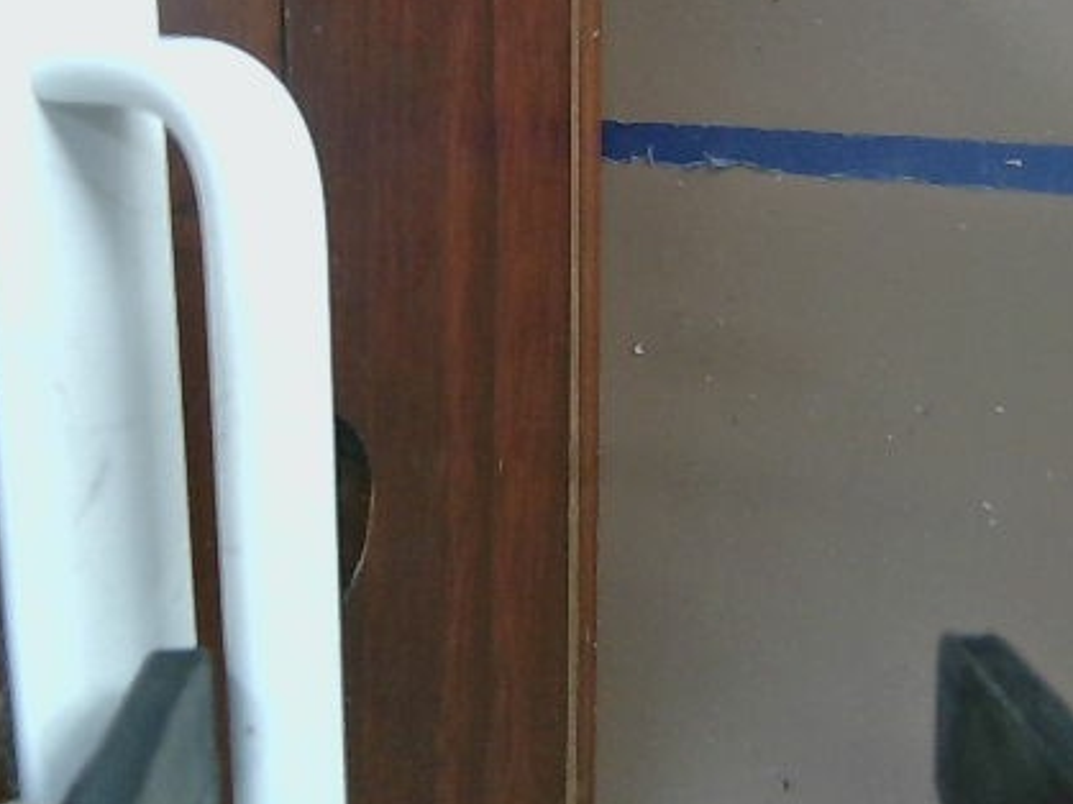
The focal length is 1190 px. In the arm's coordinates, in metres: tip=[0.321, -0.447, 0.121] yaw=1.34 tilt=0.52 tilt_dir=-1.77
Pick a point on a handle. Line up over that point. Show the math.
Handle: at (72, 83)
Spot straight below the gripper: (809, 429)
Offset right in the picture ≈ -0.038 m
Offset up in the picture ≈ 0.078 m
Picture right, in the arm's axes = (cos(yaw), sin(yaw)) = (cos(1.34), sin(1.34)) = (0.229, 0.973)
Picture up, in the arm's axes = (-sin(yaw), cos(yaw)) = (-0.973, 0.229)
Move = offset right × picture right + offset up × picture up = -0.038 × (0.229, 0.973) + 0.078 × (-0.973, 0.229) = (-0.085, -0.019) m
Goal = tip + move = (0.321, -0.447) + (-0.085, -0.019) = (0.236, -0.466) m
Distance to move = √((-0.085)² + (-0.019)²) = 0.087 m
Lined up to begin with (within 0.02 m)? 0.087 ≥ 0.02, so no
